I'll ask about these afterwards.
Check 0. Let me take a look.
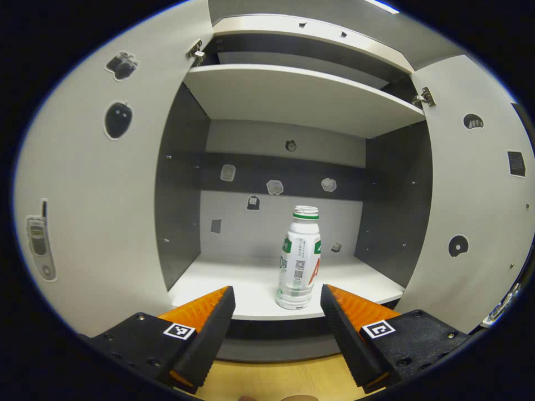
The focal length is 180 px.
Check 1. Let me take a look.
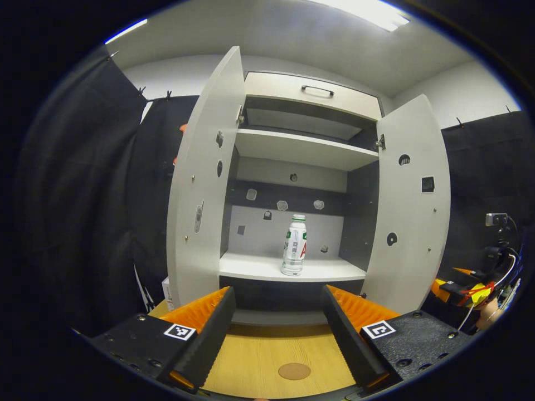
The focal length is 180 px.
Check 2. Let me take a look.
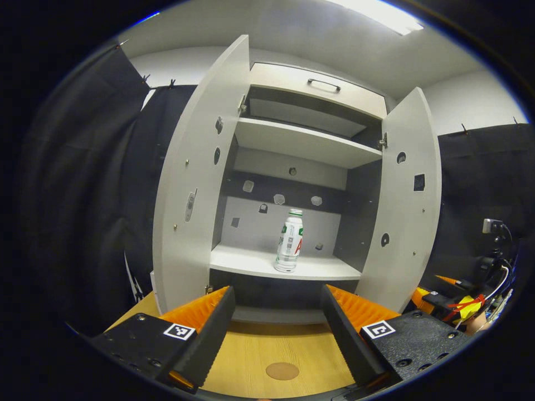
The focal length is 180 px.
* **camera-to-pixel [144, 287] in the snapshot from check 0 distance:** 16 centimetres.
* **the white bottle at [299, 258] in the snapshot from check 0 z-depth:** 25 centimetres.
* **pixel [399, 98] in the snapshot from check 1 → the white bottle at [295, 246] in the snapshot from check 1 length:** 211 centimetres.
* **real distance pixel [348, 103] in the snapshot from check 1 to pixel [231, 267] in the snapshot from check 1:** 76 centimetres.
